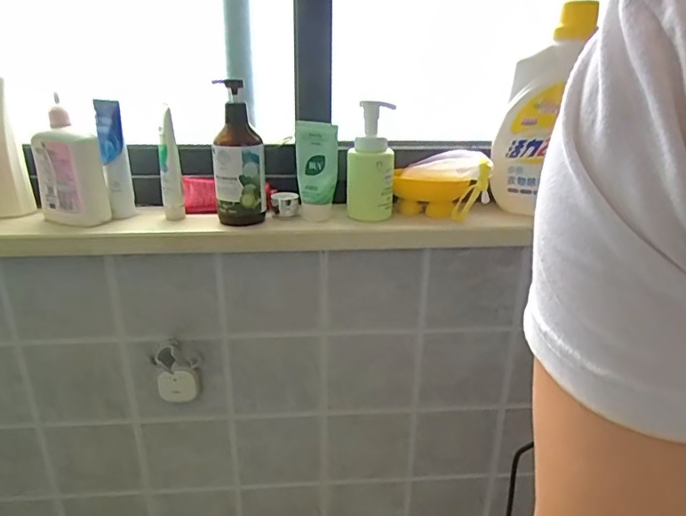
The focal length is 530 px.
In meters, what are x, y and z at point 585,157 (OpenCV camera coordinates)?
(0.087, -0.036, 0.190)

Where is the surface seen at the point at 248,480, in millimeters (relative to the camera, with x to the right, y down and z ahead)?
(-159, 374, 885)

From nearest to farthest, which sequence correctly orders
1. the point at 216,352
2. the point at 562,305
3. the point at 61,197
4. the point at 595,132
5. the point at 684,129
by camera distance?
the point at 684,129, the point at 595,132, the point at 562,305, the point at 61,197, the point at 216,352

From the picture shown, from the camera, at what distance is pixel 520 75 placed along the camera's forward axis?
0.72m

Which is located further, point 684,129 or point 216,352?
point 216,352

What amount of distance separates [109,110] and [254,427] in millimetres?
516

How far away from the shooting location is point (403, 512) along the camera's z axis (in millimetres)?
940

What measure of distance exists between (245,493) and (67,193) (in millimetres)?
560

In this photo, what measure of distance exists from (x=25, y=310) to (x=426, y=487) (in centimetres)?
70.2

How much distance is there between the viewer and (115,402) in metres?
0.81

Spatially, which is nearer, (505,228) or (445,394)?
(505,228)

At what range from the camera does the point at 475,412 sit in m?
0.87

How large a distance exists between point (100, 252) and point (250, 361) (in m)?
0.27

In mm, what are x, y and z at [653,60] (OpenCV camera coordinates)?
(98, -62, 166)

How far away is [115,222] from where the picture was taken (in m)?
0.70

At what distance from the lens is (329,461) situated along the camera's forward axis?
88.4 centimetres

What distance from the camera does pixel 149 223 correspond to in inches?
27.77

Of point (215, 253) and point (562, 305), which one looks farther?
point (215, 253)

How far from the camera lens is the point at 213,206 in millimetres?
756

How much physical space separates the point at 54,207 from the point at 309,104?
0.40m

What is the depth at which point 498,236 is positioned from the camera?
73.0 centimetres

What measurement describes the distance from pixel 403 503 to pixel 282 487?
219 mm

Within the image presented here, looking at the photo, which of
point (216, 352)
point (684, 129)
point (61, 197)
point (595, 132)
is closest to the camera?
point (684, 129)
